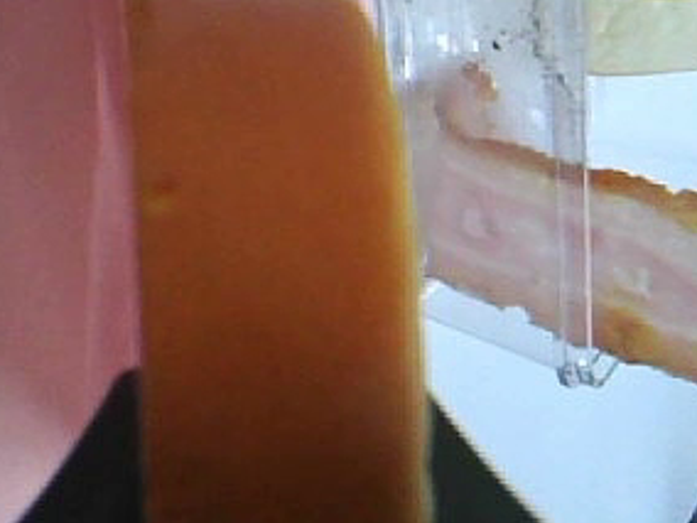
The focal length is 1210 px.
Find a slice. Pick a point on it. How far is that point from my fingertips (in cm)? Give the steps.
Where the fingertips would meet: at (255, 453), depth ≈ 12.1 cm
Slice: at (285, 403), depth ≈ 7.9 cm
Ahead = object depth - fingertip depth = 7.9 - 12.1 = -4.2 cm
Right of the fingertips ≈ 0.2 cm
Down from the fingertips ≈ -1.4 cm
Distance = √(ahead² + right² + down²) = √((-4.2)² + 0.2² + (-1.4)²) = 4.4 cm
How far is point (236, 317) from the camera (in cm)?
7.9
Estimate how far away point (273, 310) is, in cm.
8.0
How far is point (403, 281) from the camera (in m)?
0.082
